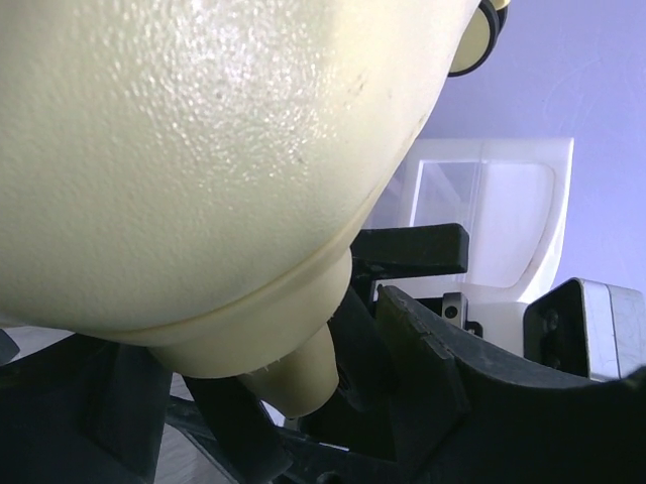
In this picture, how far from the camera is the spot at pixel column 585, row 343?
15.8cm
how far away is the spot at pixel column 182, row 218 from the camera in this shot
6.9cm
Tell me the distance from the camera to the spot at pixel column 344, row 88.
6.9cm
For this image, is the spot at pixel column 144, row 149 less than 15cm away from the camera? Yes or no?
Yes
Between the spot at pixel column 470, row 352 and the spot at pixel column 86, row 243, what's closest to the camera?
The spot at pixel column 86, row 243
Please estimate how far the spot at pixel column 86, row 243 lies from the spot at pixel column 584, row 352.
16.2cm
